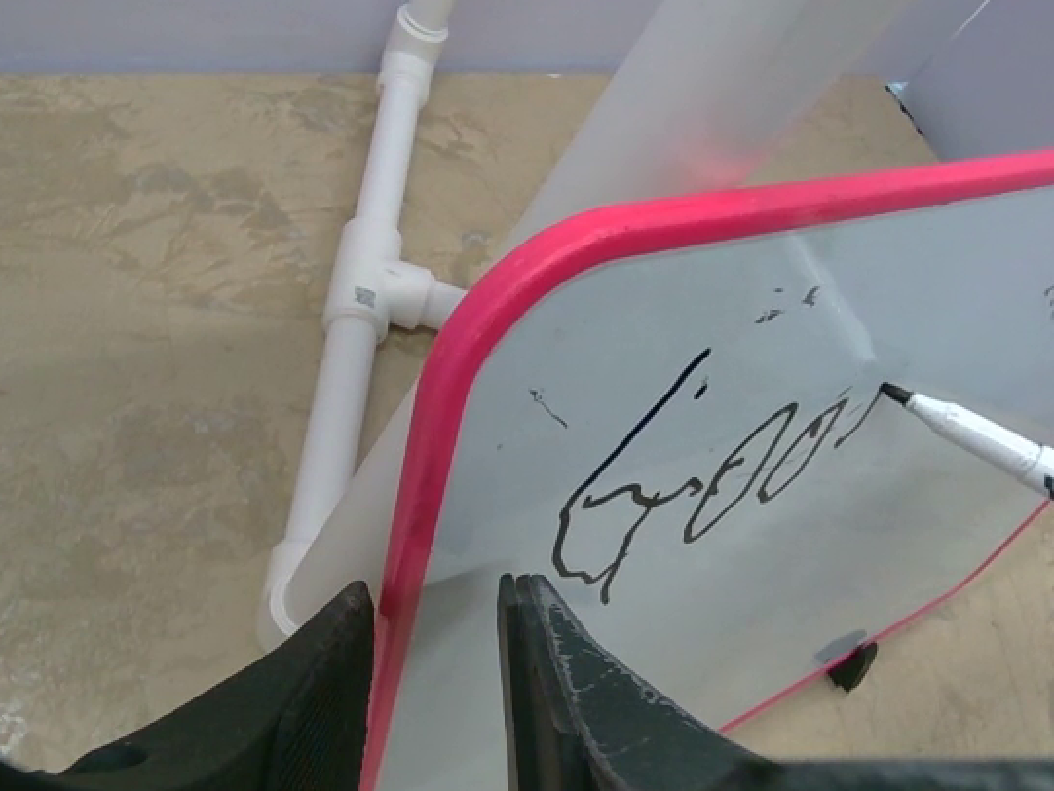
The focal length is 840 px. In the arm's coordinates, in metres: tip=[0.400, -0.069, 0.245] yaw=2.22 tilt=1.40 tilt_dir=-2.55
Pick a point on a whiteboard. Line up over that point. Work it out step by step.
Whiteboard: pixel (661, 456)
Going straight down, the gripper lands at: (449, 591)
Error right in the image ≈ 0.034 m
Error up in the image ≈ 0.025 m
Image right, in the arm's axes = (cos(yaw), sin(yaw)) = (cos(2.22), sin(2.22)) = (-0.605, 0.797)
Image up, in the arm's axes = (-sin(yaw), cos(yaw)) = (-0.797, -0.605)
Move = error right × image right + error up × image up = 0.034 × (-0.605, 0.797) + 0.025 × (-0.797, -0.605) = (-0.040, 0.012) m
Target = tip + move = (0.400, -0.069) + (-0.040, 0.012) = (0.360, -0.057) m
Distance to move = √((-0.040)² + 0.012²) = 0.042 m
Lined up before moving (within 0.02 m)? 0.042 ≥ 0.02, so no
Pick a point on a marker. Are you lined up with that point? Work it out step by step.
Marker: pixel (1051, 474)
Going straight down, the gripper lands at: (449, 591)
Error right in the image ≈ 0.129 m
Error up in the image ≈ 0.035 m
Image right, in the arm's axes = (cos(yaw), sin(yaw)) = (cos(2.22), sin(2.22)) = (-0.605, 0.797)
Image up, in the arm's axes = (-sin(yaw), cos(yaw)) = (-0.797, -0.605)
Move = error right × image right + error up × image up = 0.129 × (-0.605, 0.797) + 0.035 × (-0.797, -0.605) = (-0.106, 0.082) m
Target = tip + move = (0.400, -0.069) + (-0.106, 0.082) = (0.294, 0.013) m
Distance to move = √((-0.106)² + 0.082²) = 0.134 m
Lined up (within 0.02 m)? 0.134 ≥ 0.02, so no
